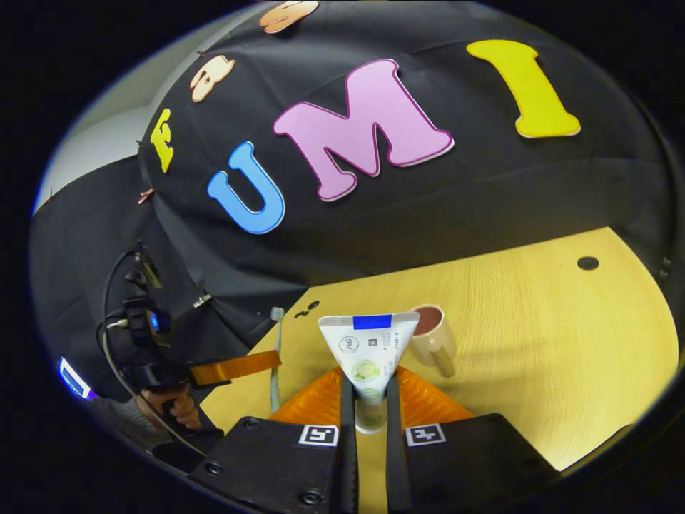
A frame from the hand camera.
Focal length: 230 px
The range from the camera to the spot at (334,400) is 9.2 centimeters.
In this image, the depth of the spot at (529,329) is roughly 26.8 centimeters.
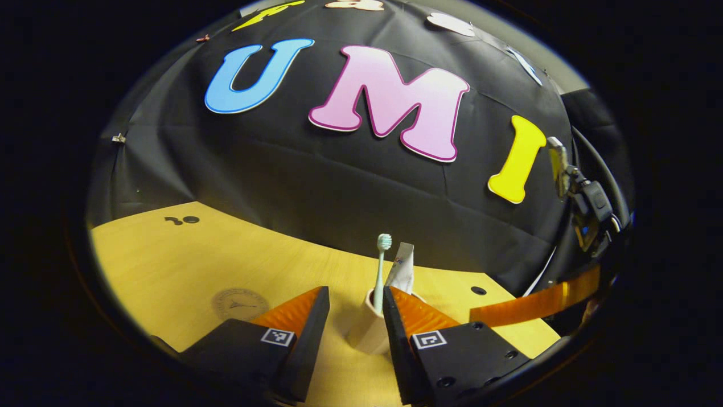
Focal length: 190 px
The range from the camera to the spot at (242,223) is 46.8 centimeters.
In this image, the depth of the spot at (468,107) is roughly 35.4 centimeters.
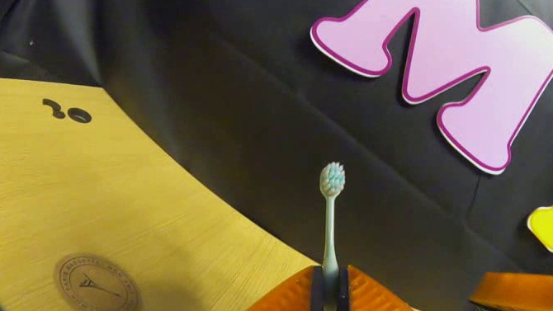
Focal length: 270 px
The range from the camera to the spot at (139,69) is 46.1 centimeters.
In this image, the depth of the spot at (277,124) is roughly 38.5 centimeters.
